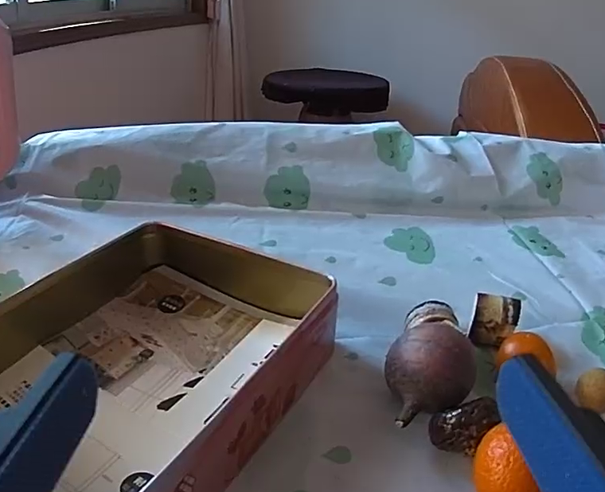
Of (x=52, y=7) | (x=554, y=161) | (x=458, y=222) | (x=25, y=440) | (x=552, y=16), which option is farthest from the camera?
(x=552, y=16)

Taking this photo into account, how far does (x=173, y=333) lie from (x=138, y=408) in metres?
0.066

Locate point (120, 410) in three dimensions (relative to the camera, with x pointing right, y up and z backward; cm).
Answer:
(-9.6, -8.8, -23.6)

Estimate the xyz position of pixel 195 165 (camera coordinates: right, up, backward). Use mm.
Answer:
(-106, 79, -471)

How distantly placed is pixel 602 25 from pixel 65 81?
2.532 meters

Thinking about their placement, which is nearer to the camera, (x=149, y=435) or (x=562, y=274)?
(x=149, y=435)

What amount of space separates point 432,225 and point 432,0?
223.7 centimetres

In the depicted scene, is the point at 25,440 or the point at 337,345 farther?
the point at 337,345

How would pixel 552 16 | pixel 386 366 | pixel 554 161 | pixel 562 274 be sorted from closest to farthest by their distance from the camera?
1. pixel 386 366
2. pixel 562 274
3. pixel 554 161
4. pixel 552 16

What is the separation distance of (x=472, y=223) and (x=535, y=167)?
120 mm

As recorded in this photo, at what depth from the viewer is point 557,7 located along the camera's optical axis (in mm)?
2056

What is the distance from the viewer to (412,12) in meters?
2.286

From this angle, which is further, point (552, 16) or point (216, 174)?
point (552, 16)

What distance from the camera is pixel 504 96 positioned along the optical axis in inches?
55.80

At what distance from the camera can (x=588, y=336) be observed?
29.7 cm

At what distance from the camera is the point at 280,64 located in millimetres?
2565

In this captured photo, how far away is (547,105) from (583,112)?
0.118 m

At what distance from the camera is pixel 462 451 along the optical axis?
0.680ft

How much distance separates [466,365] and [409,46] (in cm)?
246.1

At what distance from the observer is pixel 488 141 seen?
52.3cm

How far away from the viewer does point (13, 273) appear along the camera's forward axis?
340 millimetres

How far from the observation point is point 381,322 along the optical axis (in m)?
0.319

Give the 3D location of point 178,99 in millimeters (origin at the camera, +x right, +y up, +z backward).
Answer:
(-581, 684, -2159)
